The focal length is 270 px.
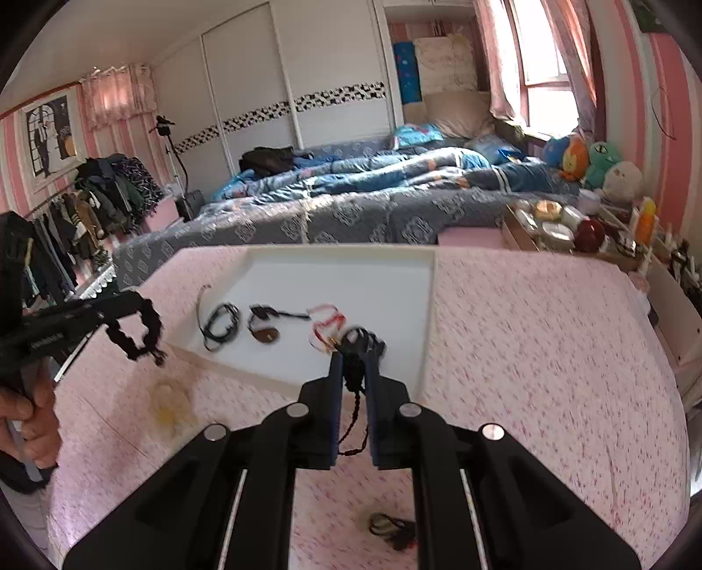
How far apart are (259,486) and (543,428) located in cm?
25.2

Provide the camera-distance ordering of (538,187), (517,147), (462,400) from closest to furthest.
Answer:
(462,400) → (538,187) → (517,147)

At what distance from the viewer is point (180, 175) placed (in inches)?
108.23

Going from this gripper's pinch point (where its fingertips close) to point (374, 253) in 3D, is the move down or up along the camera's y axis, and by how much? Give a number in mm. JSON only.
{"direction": "up", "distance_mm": 90}

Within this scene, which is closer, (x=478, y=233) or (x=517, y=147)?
(x=478, y=233)

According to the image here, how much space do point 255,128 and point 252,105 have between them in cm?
28.9

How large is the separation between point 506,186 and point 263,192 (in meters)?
1.460

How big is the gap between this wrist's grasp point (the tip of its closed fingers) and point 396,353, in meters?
0.167

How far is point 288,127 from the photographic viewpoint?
2422 millimetres

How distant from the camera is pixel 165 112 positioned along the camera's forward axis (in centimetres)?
237.2

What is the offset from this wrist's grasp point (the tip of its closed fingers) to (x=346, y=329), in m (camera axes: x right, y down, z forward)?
(-0.007, 0.013, 0.197)

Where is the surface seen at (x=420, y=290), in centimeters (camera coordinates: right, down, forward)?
(9.4, 0.3, 36.2)

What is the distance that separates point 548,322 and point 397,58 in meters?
2.822

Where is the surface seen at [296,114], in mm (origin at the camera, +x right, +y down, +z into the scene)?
(-566, -1776, 2309)

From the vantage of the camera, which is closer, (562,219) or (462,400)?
(462,400)

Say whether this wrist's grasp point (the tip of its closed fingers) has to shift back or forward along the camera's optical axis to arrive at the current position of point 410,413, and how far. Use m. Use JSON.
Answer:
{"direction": "back", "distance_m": 0.053}

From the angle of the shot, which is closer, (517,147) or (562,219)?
(562,219)

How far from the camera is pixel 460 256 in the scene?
0.409m

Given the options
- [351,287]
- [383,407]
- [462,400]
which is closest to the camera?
[383,407]

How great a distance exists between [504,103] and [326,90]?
5.395 ft

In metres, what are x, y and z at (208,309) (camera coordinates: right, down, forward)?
(-0.226, 0.034, 0.383)

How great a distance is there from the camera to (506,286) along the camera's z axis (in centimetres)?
33.5

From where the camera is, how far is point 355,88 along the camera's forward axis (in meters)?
2.056

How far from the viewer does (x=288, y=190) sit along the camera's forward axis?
144.8 centimetres

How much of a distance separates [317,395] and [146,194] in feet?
10.270

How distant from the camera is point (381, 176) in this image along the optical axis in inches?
48.50

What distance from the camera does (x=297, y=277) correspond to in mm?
430
